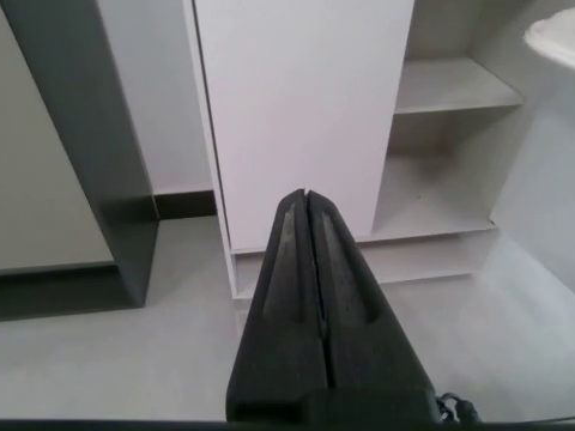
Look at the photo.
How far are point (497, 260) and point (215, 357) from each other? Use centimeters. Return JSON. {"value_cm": 71.3}
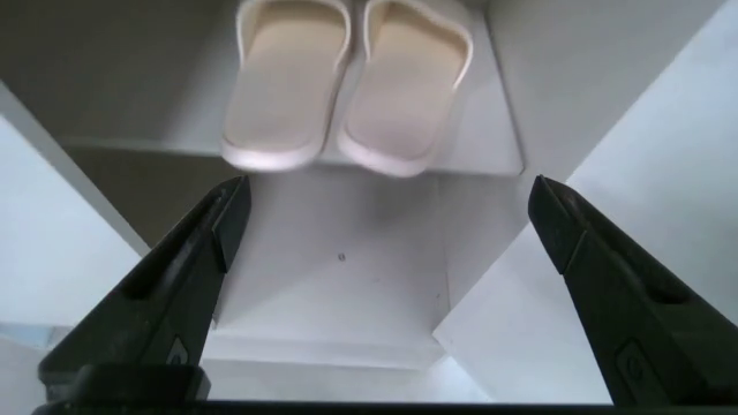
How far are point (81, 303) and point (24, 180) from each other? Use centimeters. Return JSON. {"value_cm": 17.6}
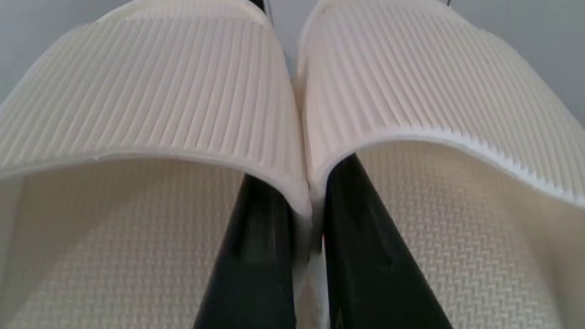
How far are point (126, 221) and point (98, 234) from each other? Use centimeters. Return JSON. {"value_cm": 1.1}
